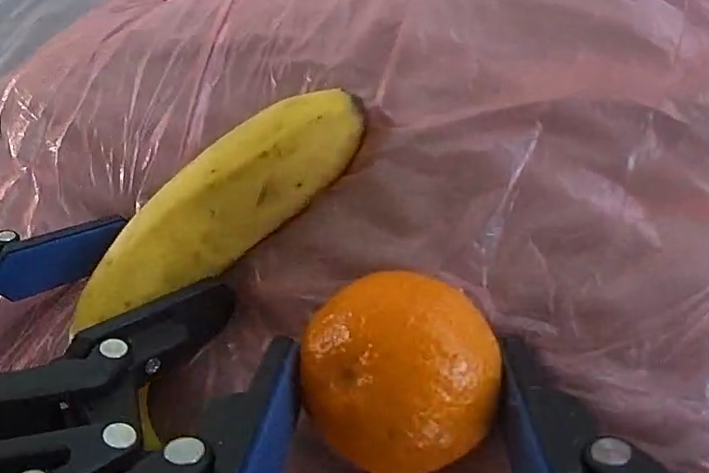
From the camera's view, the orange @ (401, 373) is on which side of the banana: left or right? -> right
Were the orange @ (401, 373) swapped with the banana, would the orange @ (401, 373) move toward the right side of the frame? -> no
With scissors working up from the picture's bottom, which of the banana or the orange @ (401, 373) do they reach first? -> the orange
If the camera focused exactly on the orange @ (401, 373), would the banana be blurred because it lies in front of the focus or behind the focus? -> behind the focus
